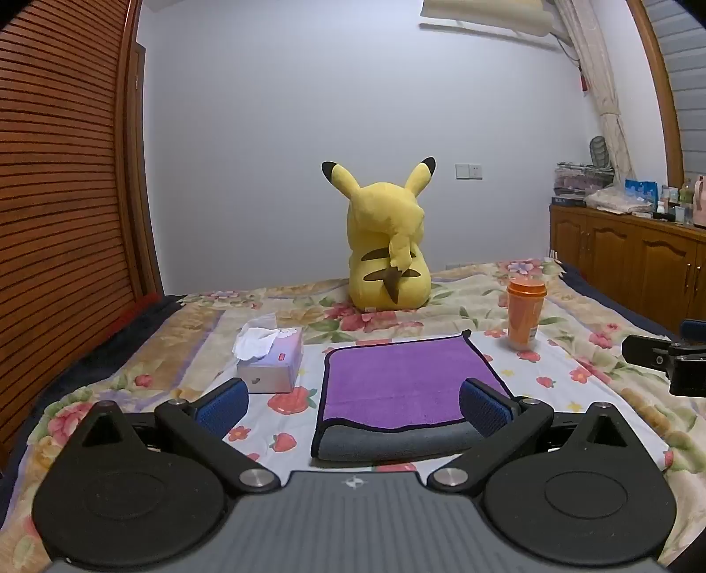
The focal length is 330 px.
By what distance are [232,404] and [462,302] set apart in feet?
2.899

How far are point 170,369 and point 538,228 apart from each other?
215.5cm

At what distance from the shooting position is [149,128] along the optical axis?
1.558 meters

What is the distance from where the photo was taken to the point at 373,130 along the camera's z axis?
1682 millimetres

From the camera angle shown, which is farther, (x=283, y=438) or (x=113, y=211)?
(x=113, y=211)

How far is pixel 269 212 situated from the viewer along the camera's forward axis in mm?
1797

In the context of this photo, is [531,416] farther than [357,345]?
No

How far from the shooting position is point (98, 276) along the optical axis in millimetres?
685

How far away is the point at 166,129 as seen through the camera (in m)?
1.576

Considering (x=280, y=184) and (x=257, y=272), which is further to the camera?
(x=257, y=272)

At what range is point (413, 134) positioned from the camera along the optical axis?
5.576ft

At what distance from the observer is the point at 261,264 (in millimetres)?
1896

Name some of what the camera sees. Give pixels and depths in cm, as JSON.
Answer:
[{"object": "bed", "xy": [595, 375], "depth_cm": 48.6}, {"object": "tissue box", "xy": [271, 361], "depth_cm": 51.8}, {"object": "orange cup", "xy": [524, 318], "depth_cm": 57.5}]

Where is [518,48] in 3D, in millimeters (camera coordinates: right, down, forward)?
(1088, -1725, 1488)

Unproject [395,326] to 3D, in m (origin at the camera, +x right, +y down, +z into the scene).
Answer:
(0.094, 0.053, 0.803)

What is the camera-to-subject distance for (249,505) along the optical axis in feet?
0.166

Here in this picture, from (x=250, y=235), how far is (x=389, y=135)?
0.994 metres

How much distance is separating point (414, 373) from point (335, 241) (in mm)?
1426
